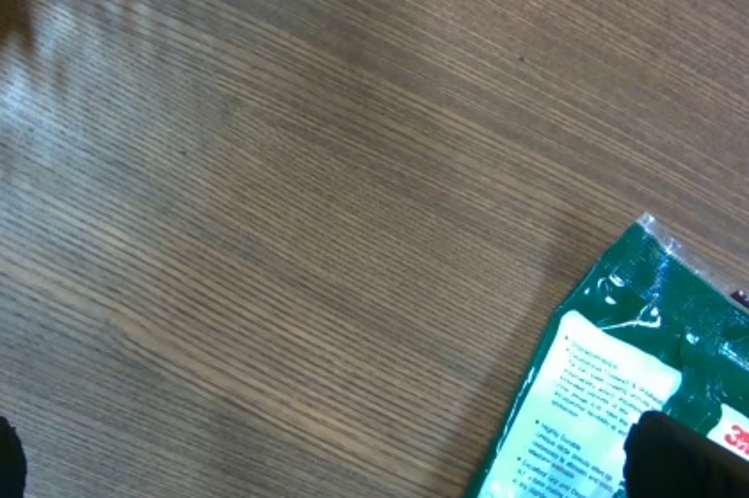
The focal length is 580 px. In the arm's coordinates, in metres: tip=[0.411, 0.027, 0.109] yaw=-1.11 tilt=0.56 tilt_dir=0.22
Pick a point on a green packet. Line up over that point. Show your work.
Green packet: at (662, 342)
Going straight down, the gripper lands at: (275, 363)
Gap right in the picture ≈ 0.152 m
Gap up in the picture ≈ 0.008 m
Picture right, in the arm's axes = (cos(yaw), sin(yaw)) = (cos(-1.11), sin(-1.11)) = (0.445, -0.896)
Picture up, in the arm's axes = (-sin(yaw), cos(yaw)) = (0.896, 0.445)
Move = gap right · picture right + gap up · picture up = 0.152 · (0.445, -0.896) + 0.008 · (0.896, 0.445) = (0.075, -0.133) m
Goal = tip + move = (0.411, 0.027) + (0.075, -0.133) = (0.486, -0.106) m
Length of the move = √(0.075² + (-0.133)²) = 0.153 m
Lined up already (within 0.02 m)? 0.153 ≥ 0.02, so no
